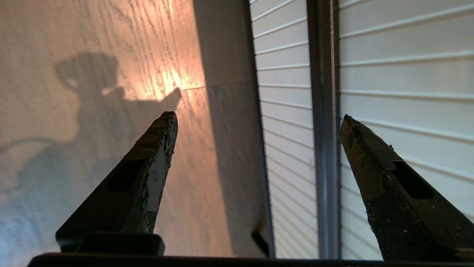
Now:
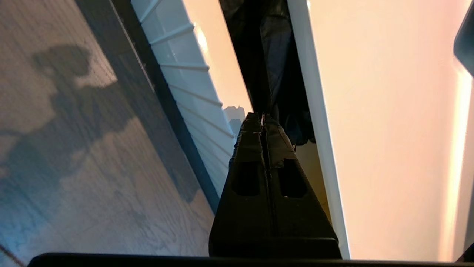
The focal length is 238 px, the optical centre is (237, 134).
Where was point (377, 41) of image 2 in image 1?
out of view
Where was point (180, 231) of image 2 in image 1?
out of view
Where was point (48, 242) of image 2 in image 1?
out of view
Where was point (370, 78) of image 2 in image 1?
out of view
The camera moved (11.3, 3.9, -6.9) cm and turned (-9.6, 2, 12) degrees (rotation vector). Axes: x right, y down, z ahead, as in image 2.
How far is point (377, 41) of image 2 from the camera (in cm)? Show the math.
Same point in image 1: out of view, so can't triangulate
Depth ≈ 17.7 cm
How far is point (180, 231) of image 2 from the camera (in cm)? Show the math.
Same point in image 1: out of view, so can't triangulate
Depth ≈ 63.4 cm
